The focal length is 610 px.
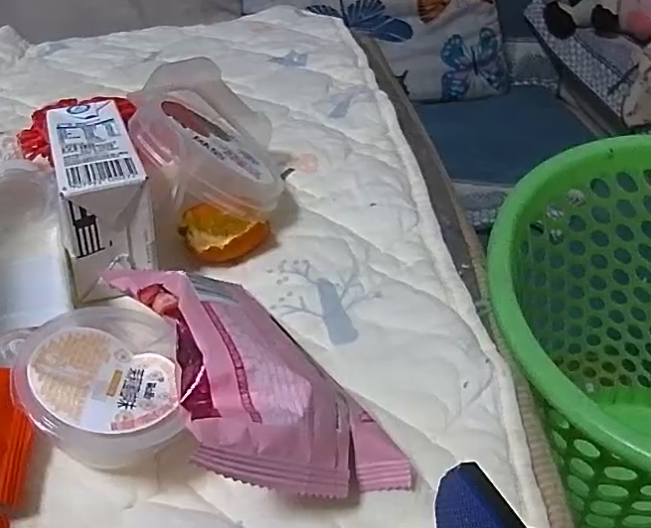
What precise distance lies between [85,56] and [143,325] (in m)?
0.482

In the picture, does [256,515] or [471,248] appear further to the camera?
[471,248]

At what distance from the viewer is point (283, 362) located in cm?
20.2

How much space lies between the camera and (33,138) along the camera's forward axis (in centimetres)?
35.5

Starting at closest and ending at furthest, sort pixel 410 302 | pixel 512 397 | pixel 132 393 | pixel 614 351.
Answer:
pixel 132 393, pixel 512 397, pixel 410 302, pixel 614 351

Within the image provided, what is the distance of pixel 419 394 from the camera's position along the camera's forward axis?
0.248 m

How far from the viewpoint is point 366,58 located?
1.886ft

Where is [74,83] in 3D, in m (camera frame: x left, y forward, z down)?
(0.233, 0.533, -0.177)

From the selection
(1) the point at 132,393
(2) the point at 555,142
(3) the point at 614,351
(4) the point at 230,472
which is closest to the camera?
(4) the point at 230,472

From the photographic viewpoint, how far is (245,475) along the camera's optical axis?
0.172m

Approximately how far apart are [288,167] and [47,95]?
0.900 ft

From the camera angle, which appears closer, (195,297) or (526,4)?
(195,297)

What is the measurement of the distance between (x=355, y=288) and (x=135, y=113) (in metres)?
0.146

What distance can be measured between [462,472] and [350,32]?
608 millimetres

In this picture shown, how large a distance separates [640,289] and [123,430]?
1.338 ft

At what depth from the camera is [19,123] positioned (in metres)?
0.465

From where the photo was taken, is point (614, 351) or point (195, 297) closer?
point (195, 297)

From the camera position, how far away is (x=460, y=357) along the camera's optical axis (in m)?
0.262

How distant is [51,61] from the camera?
1.973 feet

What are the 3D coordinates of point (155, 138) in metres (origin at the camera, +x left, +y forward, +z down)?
(0.082, 0.289, -0.063)

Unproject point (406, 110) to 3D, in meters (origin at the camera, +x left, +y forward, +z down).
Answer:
(-0.071, 0.502, -0.127)

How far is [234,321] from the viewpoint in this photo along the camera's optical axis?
21.0cm

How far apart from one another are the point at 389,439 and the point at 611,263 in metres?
0.301
